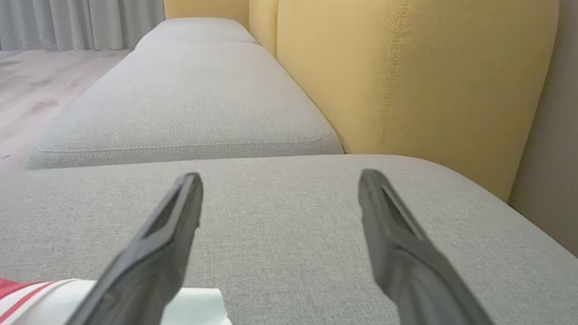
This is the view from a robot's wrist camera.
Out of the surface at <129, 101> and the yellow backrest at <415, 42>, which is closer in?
the yellow backrest at <415, 42>
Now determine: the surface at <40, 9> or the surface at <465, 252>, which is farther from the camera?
the surface at <40, 9>
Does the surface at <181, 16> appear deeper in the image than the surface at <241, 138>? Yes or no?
yes
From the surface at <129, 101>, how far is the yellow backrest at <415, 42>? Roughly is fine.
21 in
